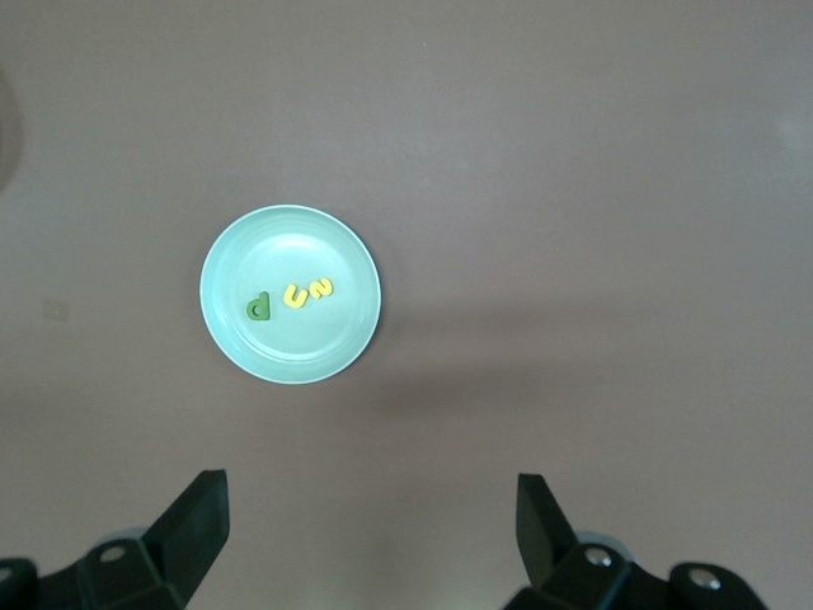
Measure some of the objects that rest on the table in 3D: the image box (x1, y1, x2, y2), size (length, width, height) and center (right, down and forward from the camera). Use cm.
- light blue plate: [201, 205, 381, 384]; [19.6, 19.4, 1.8]; [-12.9, -1.0, 55.5] cm

